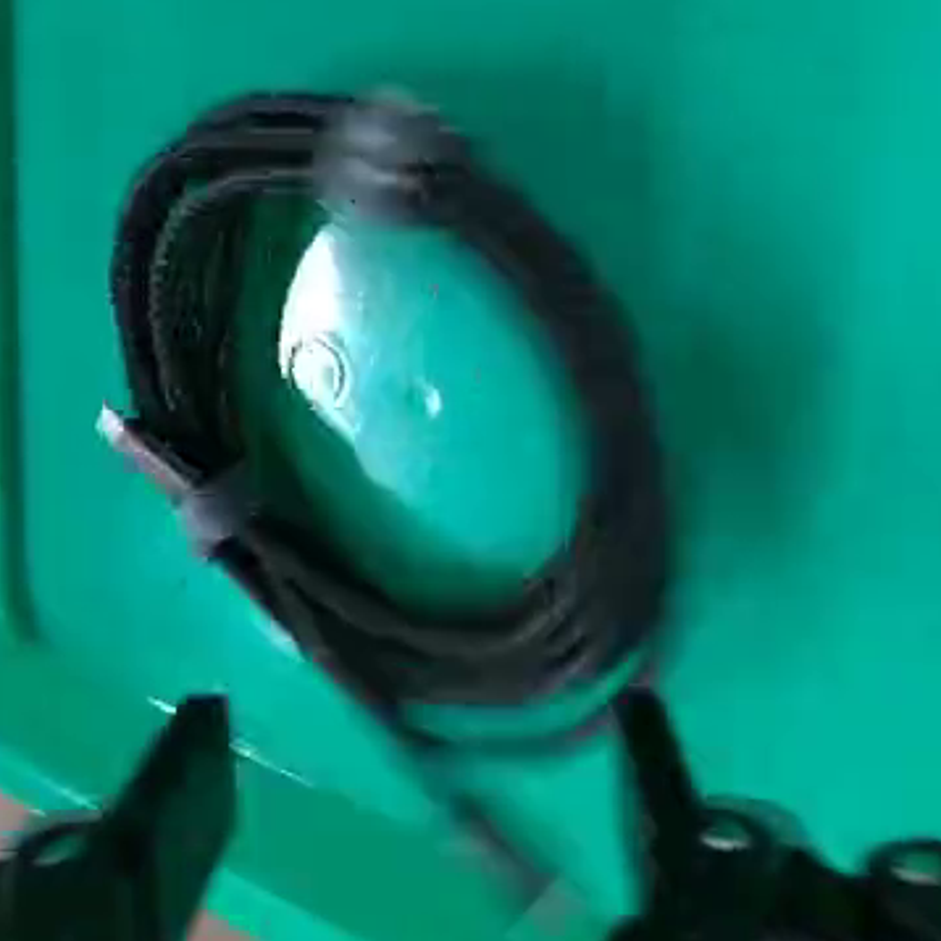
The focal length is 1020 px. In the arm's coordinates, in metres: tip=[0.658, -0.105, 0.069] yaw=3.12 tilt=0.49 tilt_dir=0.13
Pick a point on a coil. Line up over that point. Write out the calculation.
Coil: pixel (600, 424)
Spot straight below the gripper: (548, 621)
Error right in the image ≈ 0.013 m
Error up in the image ≈ 0.041 m
Image right, in the arm's axes = (cos(yaw), sin(yaw)) = (cos(3.12), sin(3.12)) = (-1.000, 0.022)
Image up, in the arm's axes = (-sin(yaw), cos(yaw)) = (-0.022, -1.000)
Move = error right * image right + error up * image up = 0.013 * (-1.000, 0.022) + 0.041 * (-0.022, -1.000) = (-0.014, -0.041) m
Goal = tip + move = (0.658, -0.105) + (-0.014, -0.041) = (0.644, -0.146) m
Length of the move = sqrt((-0.014)^2 + (-0.041)^2) = 0.043 m
Lined up already (within 0.02 m)? 0.043 >= 0.02, so no
